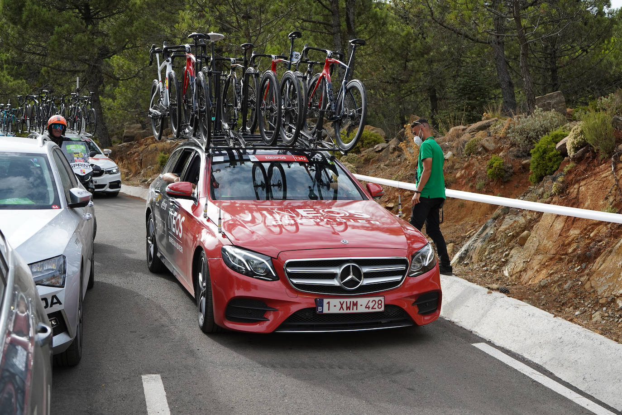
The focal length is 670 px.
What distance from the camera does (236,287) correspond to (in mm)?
5336

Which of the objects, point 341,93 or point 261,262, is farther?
point 341,93

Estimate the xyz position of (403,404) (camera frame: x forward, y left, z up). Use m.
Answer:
(4.39, -0.61, -1.30)

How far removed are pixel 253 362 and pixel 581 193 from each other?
17.5 ft

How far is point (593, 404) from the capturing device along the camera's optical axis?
4496mm

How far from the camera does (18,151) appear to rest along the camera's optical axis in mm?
6445

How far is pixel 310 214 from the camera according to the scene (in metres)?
6.16

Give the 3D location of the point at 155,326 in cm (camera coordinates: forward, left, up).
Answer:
(615, 143, -109)

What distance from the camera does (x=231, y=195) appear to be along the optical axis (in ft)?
21.9

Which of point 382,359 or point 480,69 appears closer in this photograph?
point 382,359

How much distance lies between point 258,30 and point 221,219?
1580 centimetres

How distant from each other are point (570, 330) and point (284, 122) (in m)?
4.62

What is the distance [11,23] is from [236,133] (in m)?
26.6

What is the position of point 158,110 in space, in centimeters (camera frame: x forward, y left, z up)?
(1117, 255, 162)

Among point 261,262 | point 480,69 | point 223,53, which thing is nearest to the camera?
point 261,262

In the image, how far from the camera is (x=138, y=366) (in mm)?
5027

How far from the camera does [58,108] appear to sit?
24953mm

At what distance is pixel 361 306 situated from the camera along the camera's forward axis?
5.37 m

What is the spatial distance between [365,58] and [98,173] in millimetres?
16988

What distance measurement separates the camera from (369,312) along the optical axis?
213 inches

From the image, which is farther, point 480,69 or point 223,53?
point 480,69

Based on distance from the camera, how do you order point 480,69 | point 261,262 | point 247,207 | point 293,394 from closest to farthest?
1. point 293,394
2. point 261,262
3. point 247,207
4. point 480,69

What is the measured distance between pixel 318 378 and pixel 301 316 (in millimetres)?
633
